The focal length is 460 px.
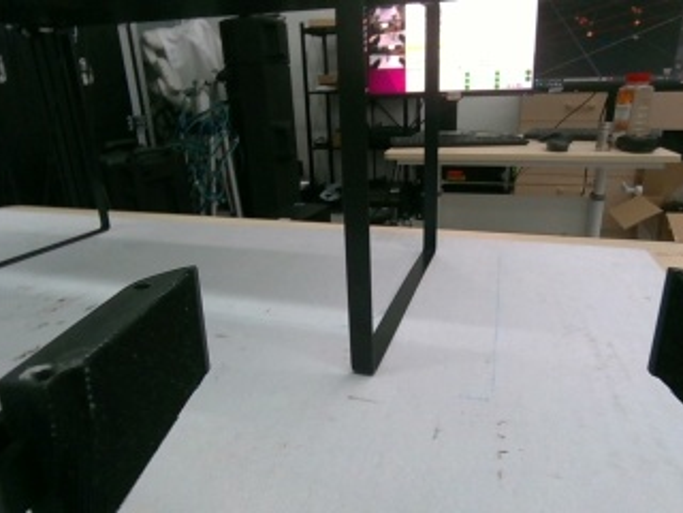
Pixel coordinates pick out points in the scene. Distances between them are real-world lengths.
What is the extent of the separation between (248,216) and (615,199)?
1.902 m

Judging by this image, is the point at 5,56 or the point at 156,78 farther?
the point at 156,78

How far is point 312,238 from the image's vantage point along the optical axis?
1.534 ft

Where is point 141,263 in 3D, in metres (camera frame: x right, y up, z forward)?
(-0.171, -0.007, 0.417)

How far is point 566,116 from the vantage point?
2146mm

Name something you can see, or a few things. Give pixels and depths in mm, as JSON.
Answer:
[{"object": "cluttered desk", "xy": [530, 150], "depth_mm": 1291}]

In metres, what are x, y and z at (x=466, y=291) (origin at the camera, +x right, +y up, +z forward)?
(0.091, -0.025, 0.328)

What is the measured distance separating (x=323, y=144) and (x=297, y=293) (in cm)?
301.3

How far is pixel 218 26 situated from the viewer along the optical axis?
2.489 m

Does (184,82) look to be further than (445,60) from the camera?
Yes

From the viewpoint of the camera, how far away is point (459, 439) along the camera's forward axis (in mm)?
190

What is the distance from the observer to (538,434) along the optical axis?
0.621 feet

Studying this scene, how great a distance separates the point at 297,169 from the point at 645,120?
188.1cm

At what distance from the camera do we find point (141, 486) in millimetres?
180

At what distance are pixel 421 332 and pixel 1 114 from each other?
210.6 cm

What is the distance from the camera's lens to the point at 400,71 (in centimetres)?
160.9

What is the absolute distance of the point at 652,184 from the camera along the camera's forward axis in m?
2.071

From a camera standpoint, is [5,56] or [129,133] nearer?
[5,56]
